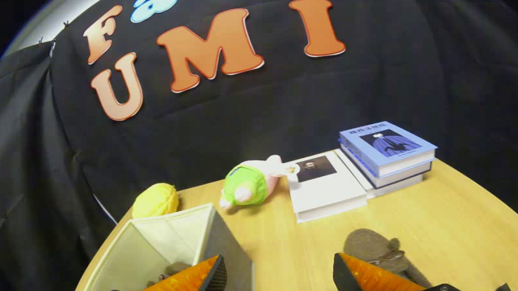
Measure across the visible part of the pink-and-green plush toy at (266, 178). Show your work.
True size ≈ 18.3 cm
Edge pixels: (223, 188), (296, 172)
Size in the image = √((296 - 223)² + (188 - 172)²) = 75 px
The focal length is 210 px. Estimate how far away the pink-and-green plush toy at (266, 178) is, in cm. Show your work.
Depth = focal length × true size / size in the image = 210 × 18.3 / 75 = 51.2 cm
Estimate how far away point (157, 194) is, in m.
0.586
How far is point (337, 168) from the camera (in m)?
0.558
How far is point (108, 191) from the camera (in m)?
0.867
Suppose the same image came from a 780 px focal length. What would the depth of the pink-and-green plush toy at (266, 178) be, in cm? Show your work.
Depth = focal length × true size / size in the image = 780 × 18.3 / 75 = 190.3 cm
